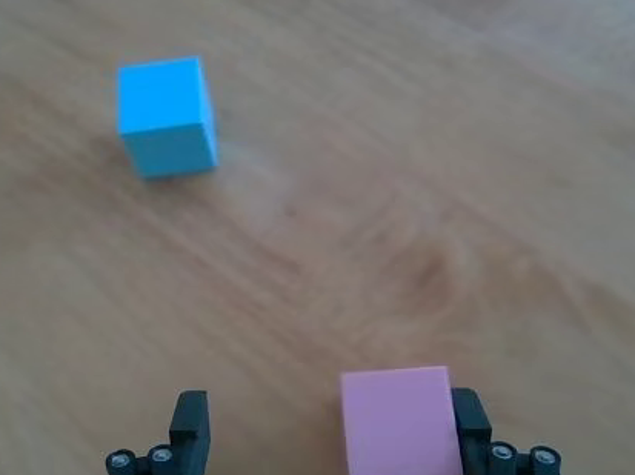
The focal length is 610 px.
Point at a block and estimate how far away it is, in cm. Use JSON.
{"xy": [400, 432], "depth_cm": 16.3}
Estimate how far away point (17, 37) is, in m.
0.267
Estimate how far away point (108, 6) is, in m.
0.272
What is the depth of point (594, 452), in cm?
18.5
